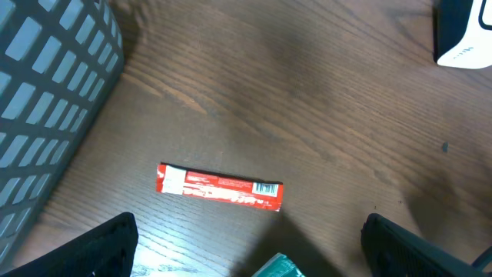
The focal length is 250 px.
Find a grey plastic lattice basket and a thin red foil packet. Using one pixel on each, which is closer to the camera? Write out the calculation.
Grey plastic lattice basket: pixel (62, 52), depth ≈ 19.4 cm
Thin red foil packet: pixel (258, 193), depth ≈ 31.9 cm
Depths: 19.4 < 31.9
Closer to the camera: grey plastic lattice basket
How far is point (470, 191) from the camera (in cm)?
35.6
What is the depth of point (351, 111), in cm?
35.2
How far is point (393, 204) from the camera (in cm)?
34.1
